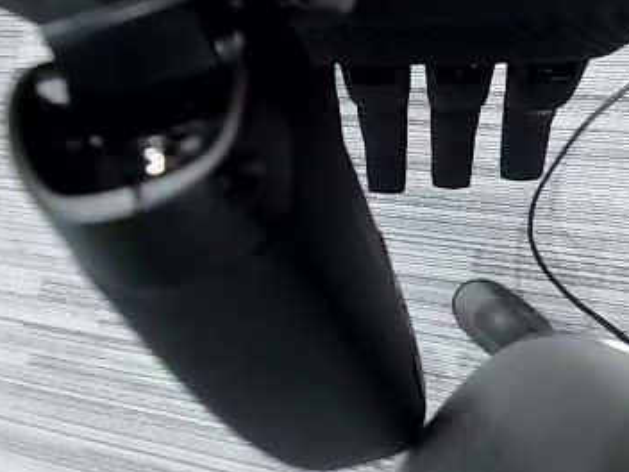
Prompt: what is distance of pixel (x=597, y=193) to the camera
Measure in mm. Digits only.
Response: 555

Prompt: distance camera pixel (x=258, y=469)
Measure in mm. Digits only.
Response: 676

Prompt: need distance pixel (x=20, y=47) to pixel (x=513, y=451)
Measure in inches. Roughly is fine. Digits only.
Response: 36

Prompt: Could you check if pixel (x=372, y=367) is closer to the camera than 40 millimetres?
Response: No

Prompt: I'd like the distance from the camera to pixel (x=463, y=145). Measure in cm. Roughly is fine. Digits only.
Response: 15

